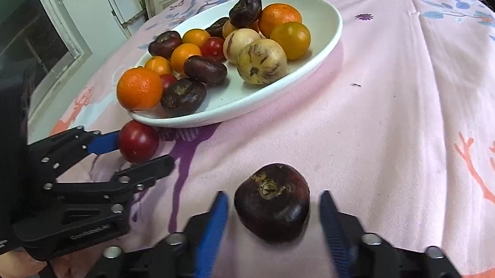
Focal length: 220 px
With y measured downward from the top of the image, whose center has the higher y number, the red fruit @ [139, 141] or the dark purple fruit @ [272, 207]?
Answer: the dark purple fruit
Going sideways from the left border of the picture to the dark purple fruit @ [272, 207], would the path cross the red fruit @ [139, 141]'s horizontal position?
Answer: yes
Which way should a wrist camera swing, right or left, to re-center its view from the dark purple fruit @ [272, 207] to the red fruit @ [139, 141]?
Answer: left
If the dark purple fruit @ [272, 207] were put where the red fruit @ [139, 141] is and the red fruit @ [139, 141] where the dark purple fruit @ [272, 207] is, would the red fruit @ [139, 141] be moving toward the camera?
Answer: yes
